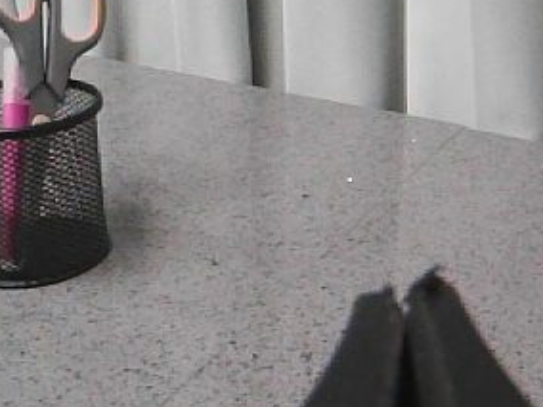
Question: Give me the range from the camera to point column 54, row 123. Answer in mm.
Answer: 532 millimetres.

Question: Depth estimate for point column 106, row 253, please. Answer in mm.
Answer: 589 millimetres.

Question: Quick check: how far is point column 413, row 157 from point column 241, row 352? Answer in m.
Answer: 0.26 metres.

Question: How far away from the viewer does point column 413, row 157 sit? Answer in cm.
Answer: 70 centimetres.

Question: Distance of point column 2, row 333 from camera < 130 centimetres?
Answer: Yes.

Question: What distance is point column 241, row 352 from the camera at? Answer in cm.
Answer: 49 centimetres.

